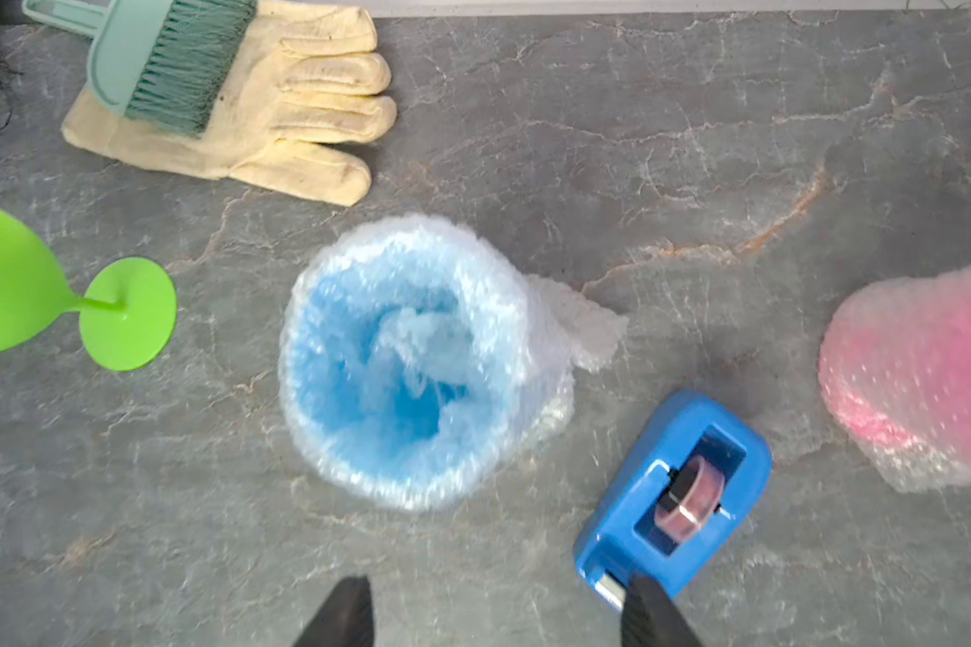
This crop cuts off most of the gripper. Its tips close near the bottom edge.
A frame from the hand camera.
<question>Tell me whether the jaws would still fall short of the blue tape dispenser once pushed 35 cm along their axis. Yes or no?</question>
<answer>No.</answer>
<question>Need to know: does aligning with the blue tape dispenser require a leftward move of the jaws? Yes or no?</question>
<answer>No.</answer>
